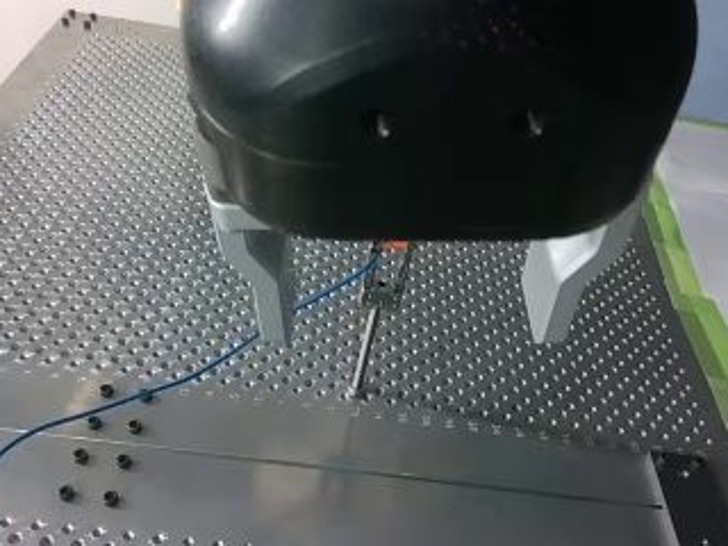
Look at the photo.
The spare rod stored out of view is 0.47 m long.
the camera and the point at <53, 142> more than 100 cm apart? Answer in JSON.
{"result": false}
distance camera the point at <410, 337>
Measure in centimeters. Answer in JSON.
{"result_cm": 64.0}
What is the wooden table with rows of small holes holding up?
The surface with rows of small holes looks like metal, not wood, and it has a small device with a thin rod on it.
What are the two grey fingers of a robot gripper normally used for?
Gripping and holding objects
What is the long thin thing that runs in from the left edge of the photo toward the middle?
It is a blue cable.
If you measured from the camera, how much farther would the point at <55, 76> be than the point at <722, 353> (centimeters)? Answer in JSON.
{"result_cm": 19.2}
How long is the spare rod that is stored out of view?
The spare rod is 0.47 m long.
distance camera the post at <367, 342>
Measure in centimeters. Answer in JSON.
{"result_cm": 54.1}
